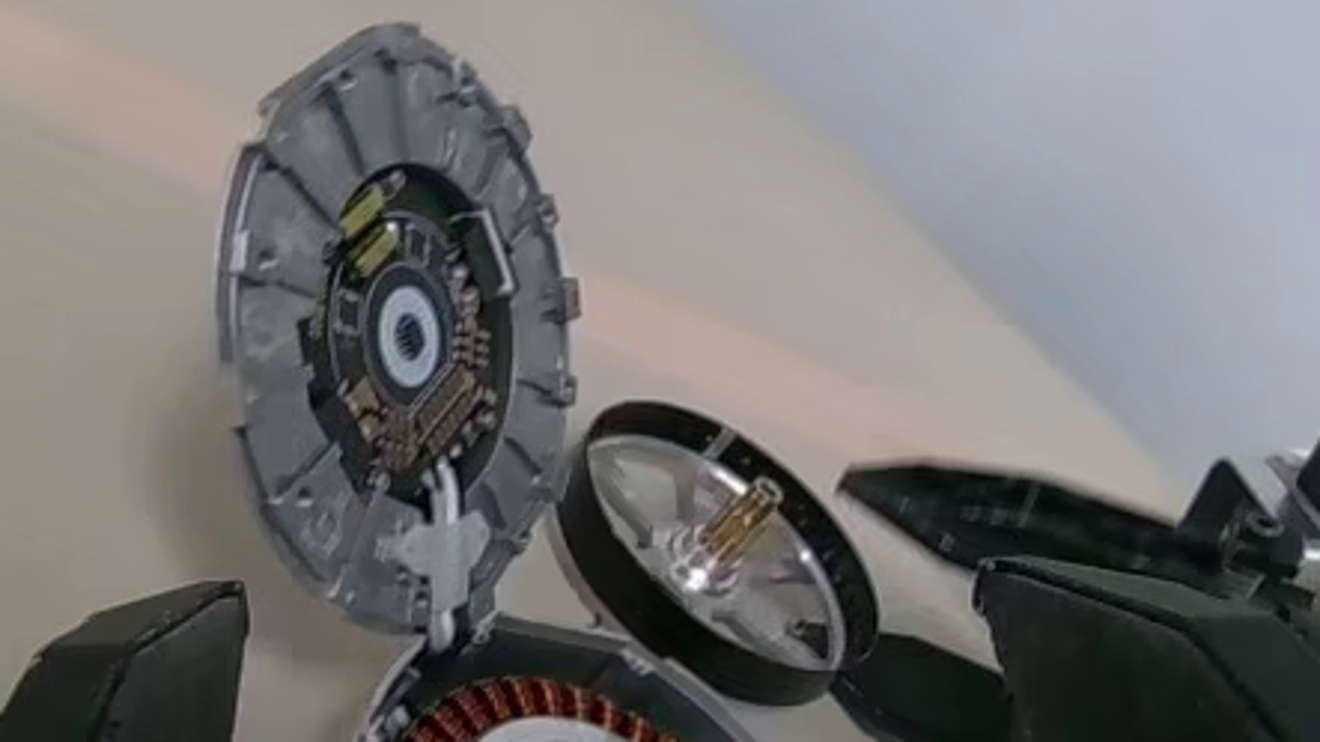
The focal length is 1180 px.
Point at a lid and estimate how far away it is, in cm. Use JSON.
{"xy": [394, 287], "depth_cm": 18.4}
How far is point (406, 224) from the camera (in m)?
0.19
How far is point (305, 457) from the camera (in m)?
0.16
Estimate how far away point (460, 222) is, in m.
0.20
